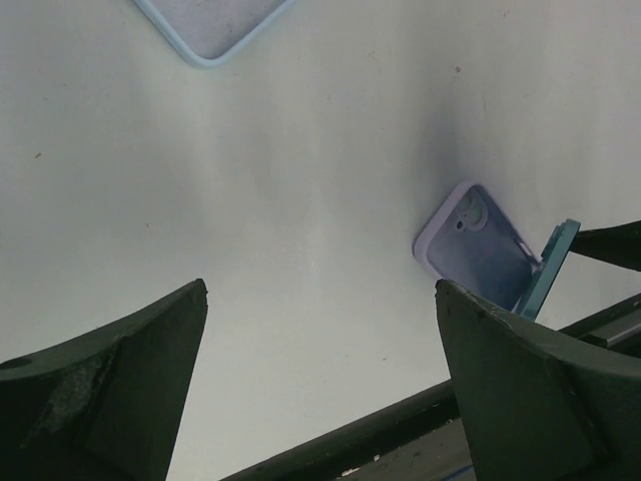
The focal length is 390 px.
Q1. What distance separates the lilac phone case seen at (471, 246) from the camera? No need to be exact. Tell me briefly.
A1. Roughly 30 centimetres from the viewpoint.

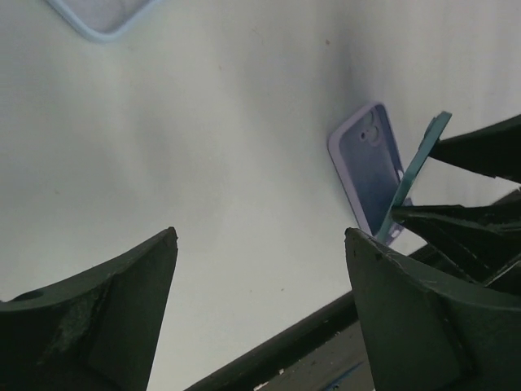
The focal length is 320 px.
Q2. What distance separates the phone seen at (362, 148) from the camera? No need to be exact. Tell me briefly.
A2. Roughly 31 centimetres from the viewpoint.

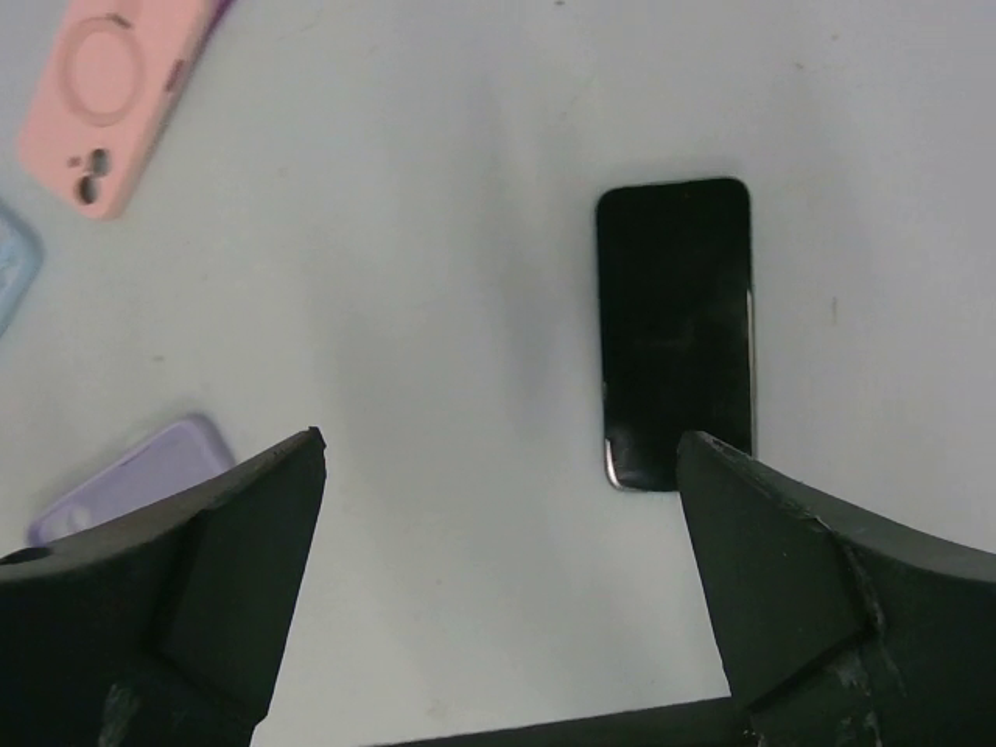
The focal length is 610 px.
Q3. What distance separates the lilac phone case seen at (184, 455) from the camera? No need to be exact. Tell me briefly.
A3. Roughly 36 centimetres from the viewpoint.

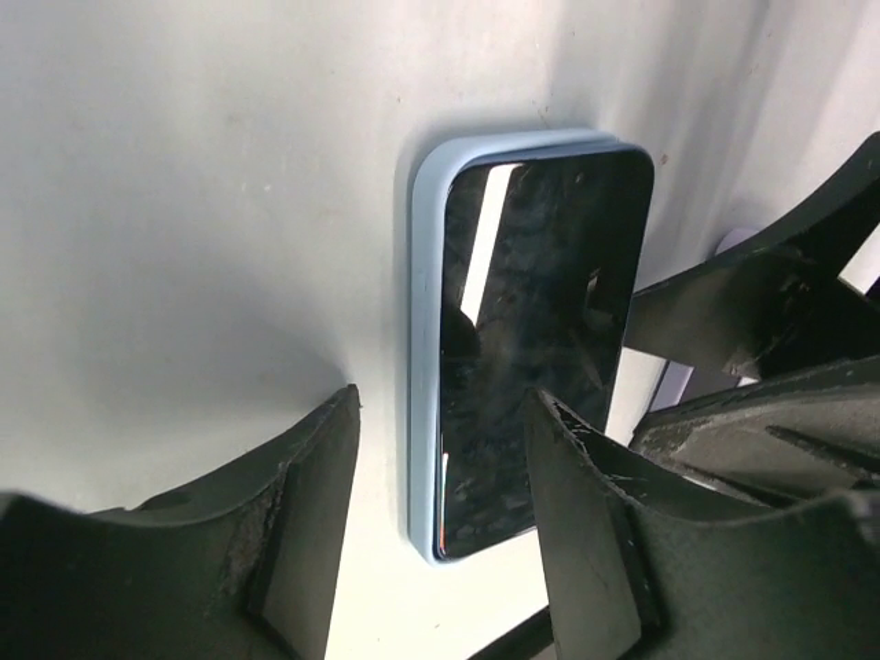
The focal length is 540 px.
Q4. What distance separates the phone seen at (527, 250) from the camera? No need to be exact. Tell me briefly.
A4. Roughly 14 centimetres from the viewpoint.

